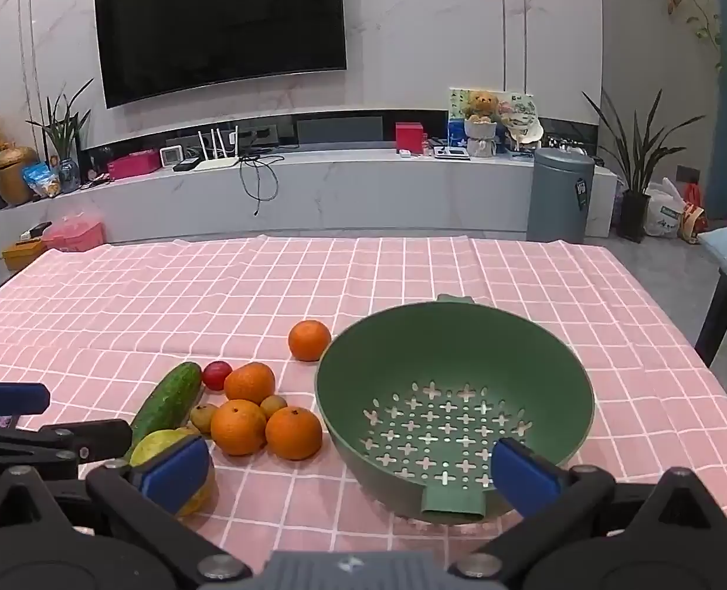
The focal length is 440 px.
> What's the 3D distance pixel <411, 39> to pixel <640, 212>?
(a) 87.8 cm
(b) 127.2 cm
(b)
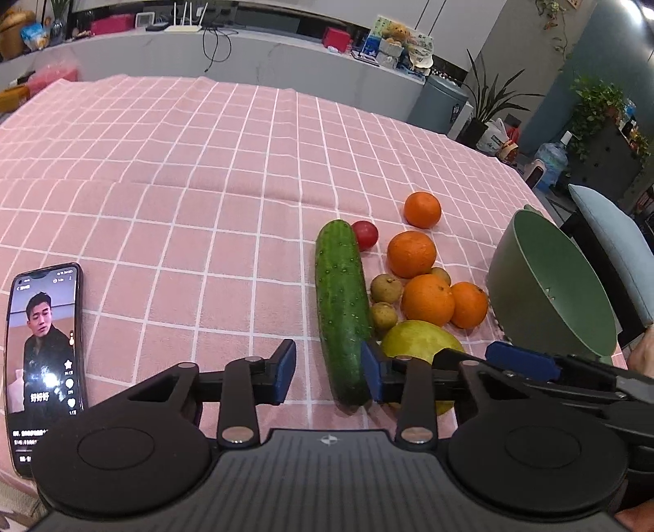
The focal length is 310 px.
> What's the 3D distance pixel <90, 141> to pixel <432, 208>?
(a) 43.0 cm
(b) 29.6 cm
(a)
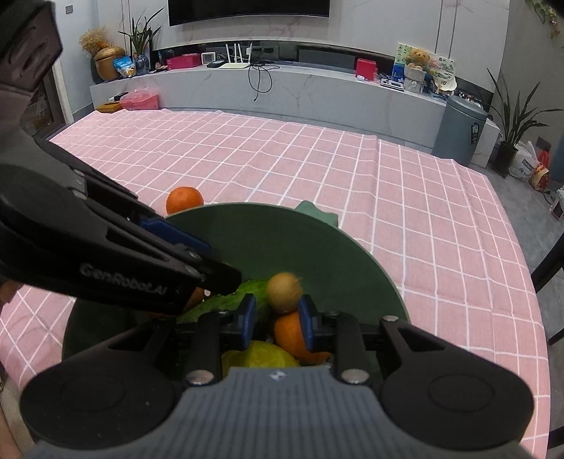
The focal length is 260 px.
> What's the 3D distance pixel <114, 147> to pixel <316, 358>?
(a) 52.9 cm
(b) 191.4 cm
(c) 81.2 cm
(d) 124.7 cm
(a)
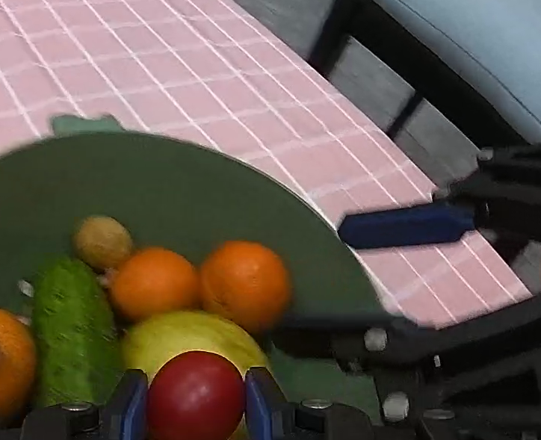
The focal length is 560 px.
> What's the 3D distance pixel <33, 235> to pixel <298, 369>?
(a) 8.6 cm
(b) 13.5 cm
(b)
